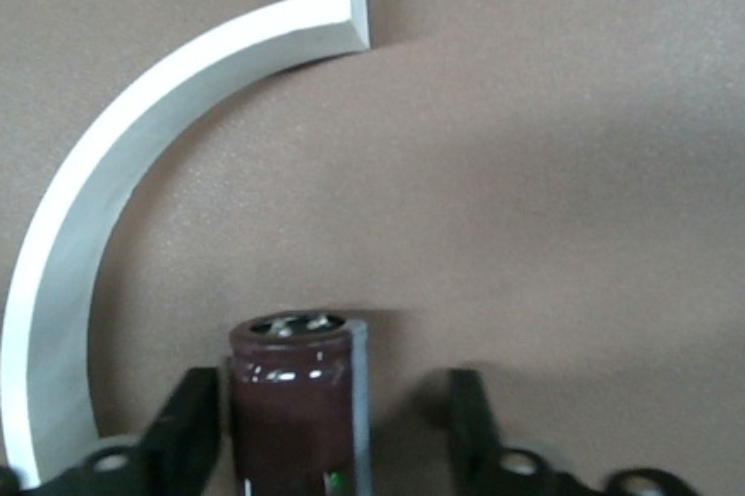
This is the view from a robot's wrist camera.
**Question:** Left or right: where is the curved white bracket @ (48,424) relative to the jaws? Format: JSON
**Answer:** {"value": "left"}

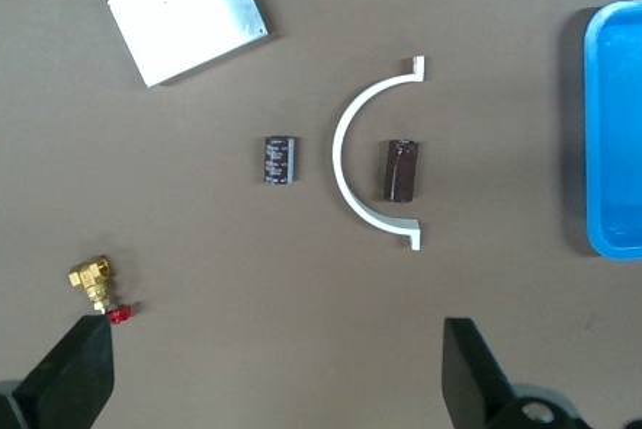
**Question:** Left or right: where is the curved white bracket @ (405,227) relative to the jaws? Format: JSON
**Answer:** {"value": "right"}

